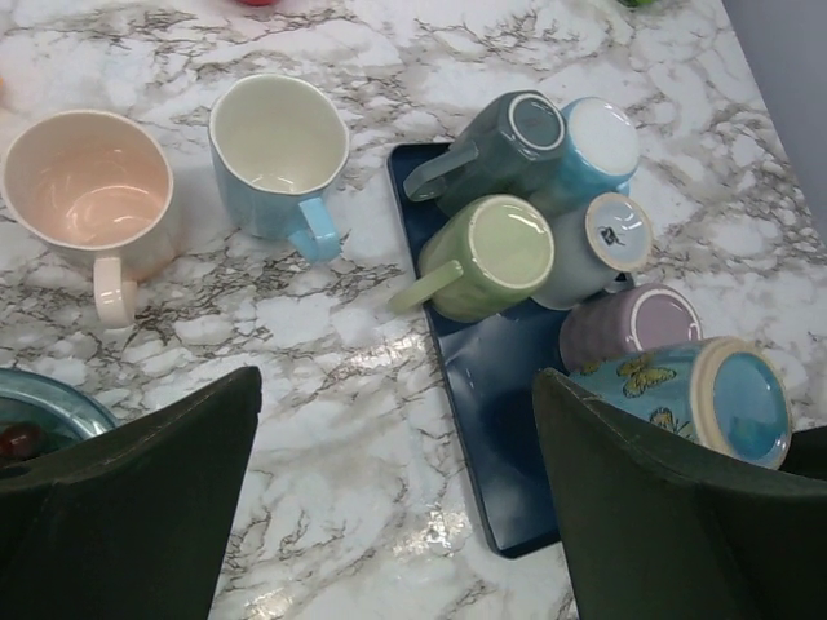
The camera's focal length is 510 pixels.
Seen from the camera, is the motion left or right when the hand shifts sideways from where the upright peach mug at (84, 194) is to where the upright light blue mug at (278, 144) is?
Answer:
right
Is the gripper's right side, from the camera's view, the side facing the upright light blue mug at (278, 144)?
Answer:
no
